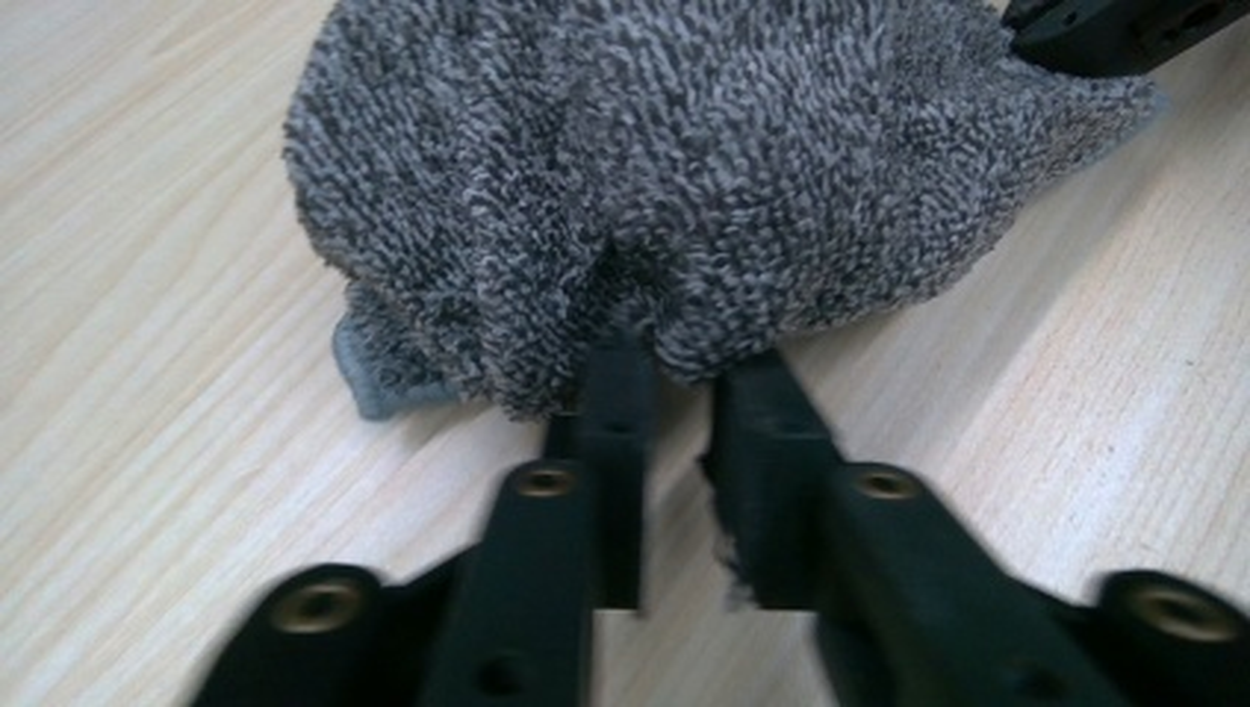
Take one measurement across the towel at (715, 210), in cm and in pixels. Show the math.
Actual size ≈ 10.9 cm
Opposite edges: (299, 210), (1018, 210)
Size in pixels = 1018 - 299 = 719 px
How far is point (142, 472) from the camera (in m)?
0.136
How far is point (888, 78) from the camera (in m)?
0.088
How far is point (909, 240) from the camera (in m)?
0.094
